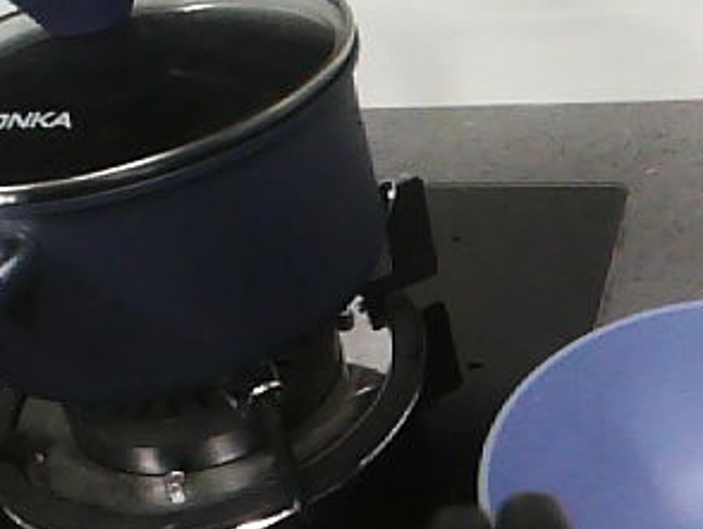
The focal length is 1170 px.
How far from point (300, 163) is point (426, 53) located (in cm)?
32.3

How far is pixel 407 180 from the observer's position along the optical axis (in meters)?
0.493

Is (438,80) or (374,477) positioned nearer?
(374,477)

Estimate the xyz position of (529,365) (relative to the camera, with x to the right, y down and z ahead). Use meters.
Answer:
(0.073, 0.041, 0.474)

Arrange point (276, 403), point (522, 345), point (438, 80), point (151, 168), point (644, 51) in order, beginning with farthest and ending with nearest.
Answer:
point (438, 80) > point (644, 51) > point (522, 345) > point (276, 403) > point (151, 168)

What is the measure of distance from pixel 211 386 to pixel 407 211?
13.5cm

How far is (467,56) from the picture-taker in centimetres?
68.1

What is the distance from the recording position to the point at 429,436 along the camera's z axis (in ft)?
1.472

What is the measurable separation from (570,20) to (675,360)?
325mm

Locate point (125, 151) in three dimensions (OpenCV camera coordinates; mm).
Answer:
(-66, -33, 361)

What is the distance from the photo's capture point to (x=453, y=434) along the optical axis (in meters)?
0.447

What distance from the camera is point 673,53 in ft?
2.092

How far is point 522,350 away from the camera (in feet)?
1.586

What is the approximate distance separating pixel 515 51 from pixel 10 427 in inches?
13.58

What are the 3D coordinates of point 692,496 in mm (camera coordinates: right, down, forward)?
(109, 75, 366)

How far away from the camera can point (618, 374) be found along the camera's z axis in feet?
1.202

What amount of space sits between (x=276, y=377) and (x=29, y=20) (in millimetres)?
161

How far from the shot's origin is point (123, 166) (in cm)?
35.5

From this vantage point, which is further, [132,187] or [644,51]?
[644,51]

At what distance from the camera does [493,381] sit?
469 mm

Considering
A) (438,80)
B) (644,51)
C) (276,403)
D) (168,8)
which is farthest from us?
(438,80)

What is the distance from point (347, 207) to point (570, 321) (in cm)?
13.1

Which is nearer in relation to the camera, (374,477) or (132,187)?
(132,187)
